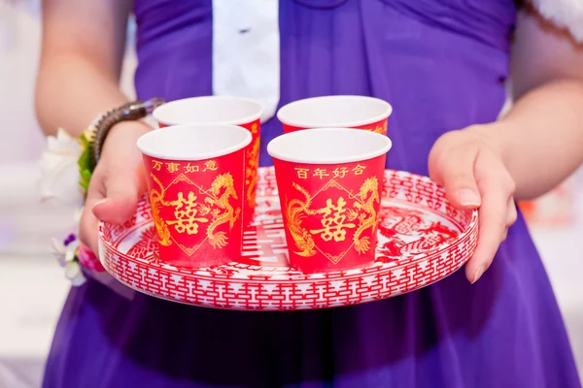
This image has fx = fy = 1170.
Query: Where along the depth axis is the red and white tray, counting from the camera? Use inches. Format: JSON
Result: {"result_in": 30.8}
Query: How far from the surface at column 490, row 16 is the red and white tray at column 265, row 258? Use inches. Format: JSON
Result: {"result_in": 11.6}
Query: I need the actual distance from the surface at column 261, row 330 to the red paper cup at column 329, row 196, not the on-screen one. Use inches. Format: JSON
Result: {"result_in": 5.7}
Query: how far apart the surface at column 494, row 104 and the surface at column 452, row 22
Use inches. Format: JSON
Result: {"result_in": 3.0}
Query: Judging by depth only, is the red paper cup at column 329, row 196 nearer to the viewer than the surface at column 490, row 16? Format: JSON
Result: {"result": true}
Query: Estimate how far from the lens the surface at column 261, row 330 is. Use inches. Format: JSON
Result: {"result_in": 33.0}
Query: What's the distance to the surface at column 494, row 104 from the camera position? Use inches. Format: JSON
Result: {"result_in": 37.0}
Query: Let me know the depth of the surface at column 452, row 22. Use inches. Format: JSON
Result: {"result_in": 36.1}
